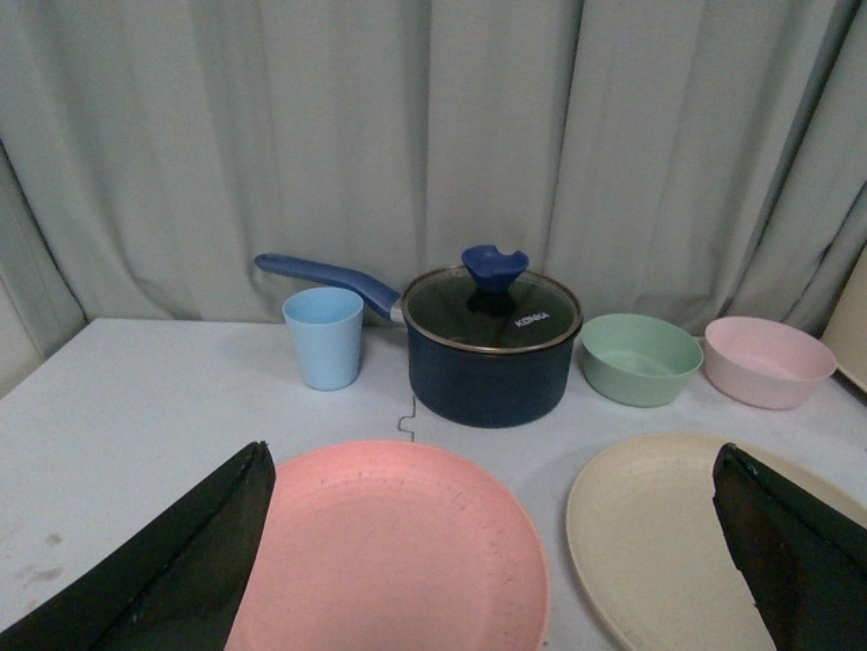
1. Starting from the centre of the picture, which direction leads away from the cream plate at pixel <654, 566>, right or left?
left
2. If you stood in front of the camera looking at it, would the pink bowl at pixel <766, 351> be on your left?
yes
